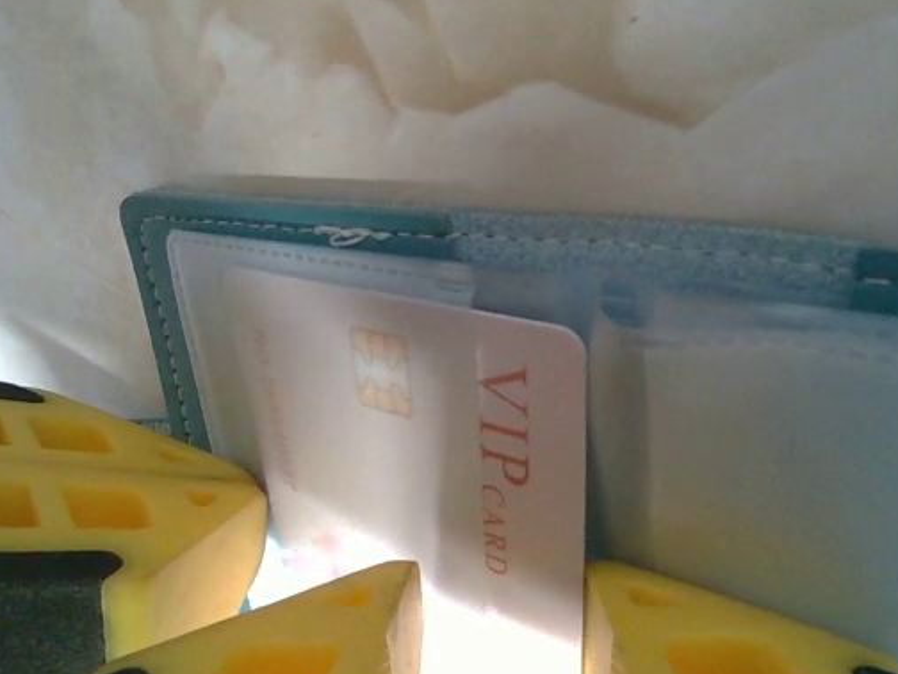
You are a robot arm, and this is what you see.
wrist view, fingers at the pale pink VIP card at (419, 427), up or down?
It has to go up to point at the pale pink VIP card.
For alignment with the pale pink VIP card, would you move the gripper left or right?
Left, I think.
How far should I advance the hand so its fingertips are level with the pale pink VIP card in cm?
Something like 0.6 centimetres.
